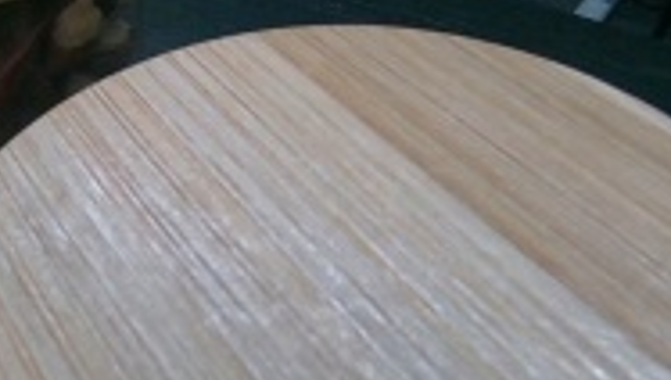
pixel x=335, y=152 vs pixel x=292, y=23 nearer:
pixel x=335, y=152
the bamboo lid at x=403, y=338 depth from viewpoint:
7 cm
depth reading for pixel x=245, y=84:
9 cm
camera depth of pixel x=134, y=202:
8 cm
pixel x=95, y=353 depth value:
7 cm
camera range to pixel x=575, y=349:
7 cm
